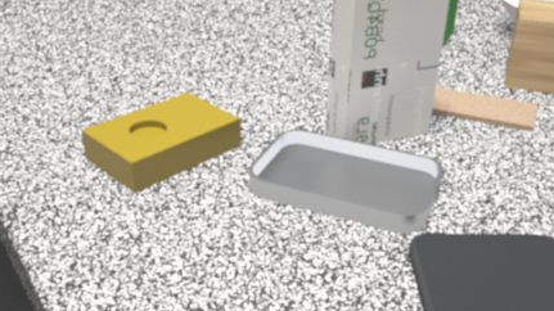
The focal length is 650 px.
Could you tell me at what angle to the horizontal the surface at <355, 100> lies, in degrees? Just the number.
90
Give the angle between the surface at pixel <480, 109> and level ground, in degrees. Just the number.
1
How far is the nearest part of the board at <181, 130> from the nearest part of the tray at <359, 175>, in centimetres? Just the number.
2.1
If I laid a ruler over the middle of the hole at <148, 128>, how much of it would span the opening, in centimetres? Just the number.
2.0
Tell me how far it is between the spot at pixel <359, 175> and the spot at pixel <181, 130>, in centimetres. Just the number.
9.5
